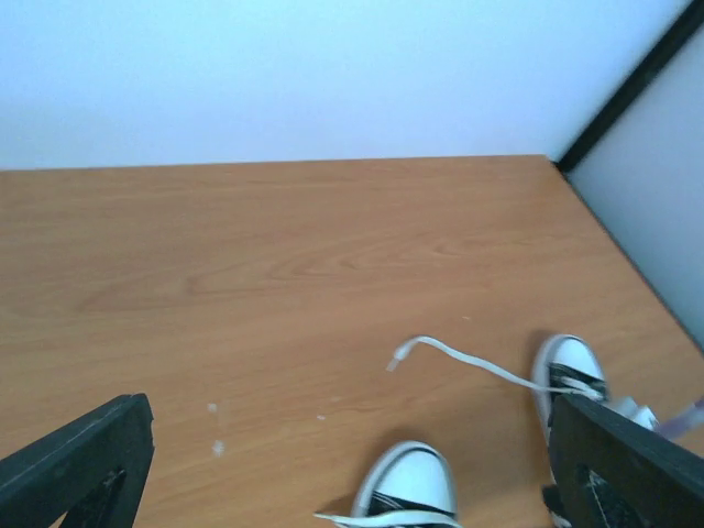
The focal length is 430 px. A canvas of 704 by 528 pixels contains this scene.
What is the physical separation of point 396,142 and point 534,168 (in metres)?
0.297

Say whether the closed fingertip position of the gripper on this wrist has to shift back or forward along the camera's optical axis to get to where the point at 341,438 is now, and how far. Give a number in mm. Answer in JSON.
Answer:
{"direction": "forward", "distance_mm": 332}

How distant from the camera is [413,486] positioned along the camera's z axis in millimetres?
377

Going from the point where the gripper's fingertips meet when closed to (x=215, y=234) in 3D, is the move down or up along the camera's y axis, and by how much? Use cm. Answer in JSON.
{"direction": "up", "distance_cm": 7.3}

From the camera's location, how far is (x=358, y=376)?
469 mm

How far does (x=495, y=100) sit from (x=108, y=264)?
1.968 ft

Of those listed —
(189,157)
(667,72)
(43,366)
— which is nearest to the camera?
(43,366)

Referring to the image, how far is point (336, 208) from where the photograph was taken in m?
0.611

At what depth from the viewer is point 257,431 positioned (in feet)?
1.347

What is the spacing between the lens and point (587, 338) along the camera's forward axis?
0.587 metres

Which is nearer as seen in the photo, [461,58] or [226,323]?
[226,323]

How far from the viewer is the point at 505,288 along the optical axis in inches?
23.73

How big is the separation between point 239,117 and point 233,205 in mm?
114

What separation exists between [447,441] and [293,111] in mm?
448

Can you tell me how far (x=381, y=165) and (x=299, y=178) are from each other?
145 mm

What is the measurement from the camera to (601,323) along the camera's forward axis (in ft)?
1.998

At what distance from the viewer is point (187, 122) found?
538 millimetres

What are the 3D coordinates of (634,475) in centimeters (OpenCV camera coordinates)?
(4.5, 3.3, 6.8)

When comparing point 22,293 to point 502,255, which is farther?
point 502,255

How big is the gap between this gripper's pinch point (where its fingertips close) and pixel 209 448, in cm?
34.9

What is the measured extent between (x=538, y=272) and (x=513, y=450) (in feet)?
0.918

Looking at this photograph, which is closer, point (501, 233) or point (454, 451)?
point (454, 451)

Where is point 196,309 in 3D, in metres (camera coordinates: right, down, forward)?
(-0.165, 0.048, 0.469)

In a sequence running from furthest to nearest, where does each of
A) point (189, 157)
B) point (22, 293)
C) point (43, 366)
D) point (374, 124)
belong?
point (374, 124) → point (189, 157) → point (22, 293) → point (43, 366)

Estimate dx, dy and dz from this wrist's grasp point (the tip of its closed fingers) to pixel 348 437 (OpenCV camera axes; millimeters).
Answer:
(0, 137, 334)

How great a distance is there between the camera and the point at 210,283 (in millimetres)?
492

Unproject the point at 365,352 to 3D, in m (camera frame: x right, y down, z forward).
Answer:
(0.020, 0.098, 0.489)
